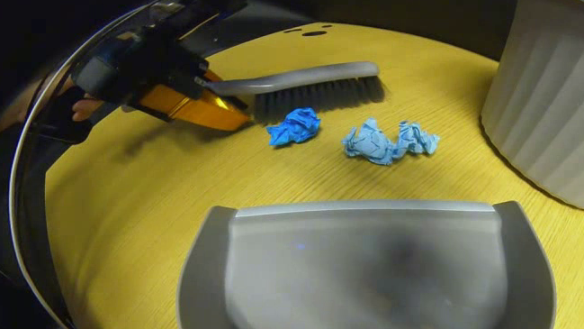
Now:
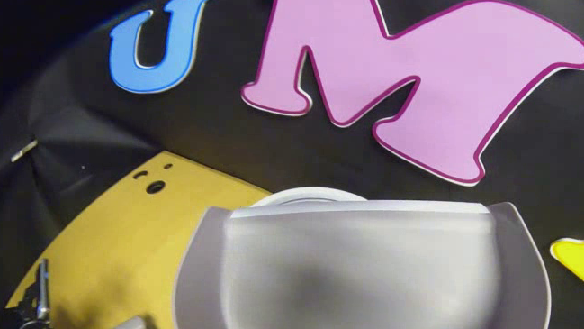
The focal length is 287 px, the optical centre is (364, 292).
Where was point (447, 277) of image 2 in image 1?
moved
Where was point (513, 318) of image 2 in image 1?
moved
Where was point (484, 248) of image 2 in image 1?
moved
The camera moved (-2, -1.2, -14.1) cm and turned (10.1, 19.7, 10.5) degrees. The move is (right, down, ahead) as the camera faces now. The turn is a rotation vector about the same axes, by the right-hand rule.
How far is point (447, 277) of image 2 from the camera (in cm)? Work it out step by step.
Same point in image 1: it moved, so can't triangulate
Depth by eye ~ 16.2 cm
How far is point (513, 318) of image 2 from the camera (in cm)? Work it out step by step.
Same point in image 1: it moved, so can't triangulate
Depth by eye ~ 14.1 cm
